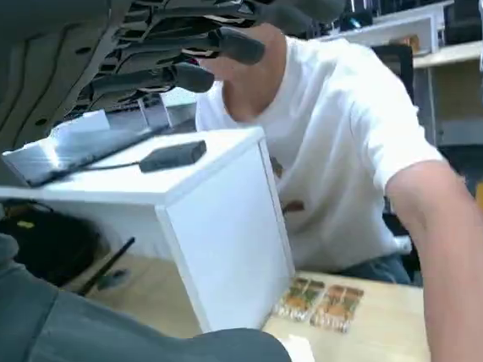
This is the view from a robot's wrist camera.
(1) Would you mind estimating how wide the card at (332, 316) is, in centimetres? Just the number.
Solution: 5
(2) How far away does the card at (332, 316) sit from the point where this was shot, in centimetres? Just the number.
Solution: 50
